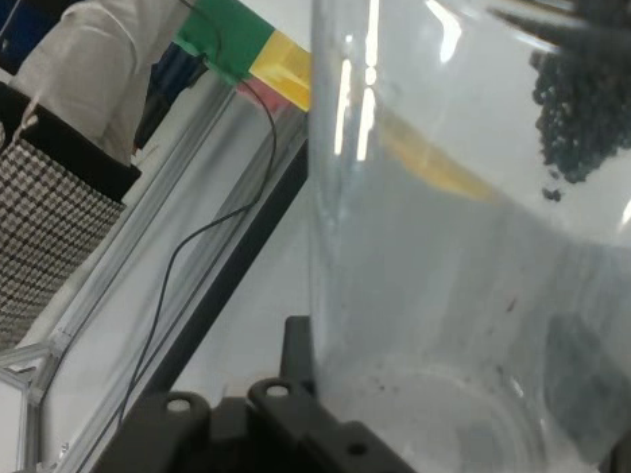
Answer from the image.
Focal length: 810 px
Q: How much distance separates the camera from the spot at (206,197), in cm?
A: In this image, the depth of the spot at (206,197) is roughly 240 centimeters.
Q: Tell which is farther away: the spot at (229,15) or the spot at (91,329).
A: Comparing how far the spot at (229,15) and the spot at (91,329) are from the camera, the farther is the spot at (91,329).
Q: In terms of depth, which comes first from the camera: the spot at (188,115) or the spot at (120,369)?
A: In this photo, of the spot at (188,115) and the spot at (120,369), the one closer to the camera is the spot at (120,369).
Q: camera to the spot at (233,101) distance pls
Measure in cm.
A: The distance between the lens and the spot at (233,101) is 268 centimeters.
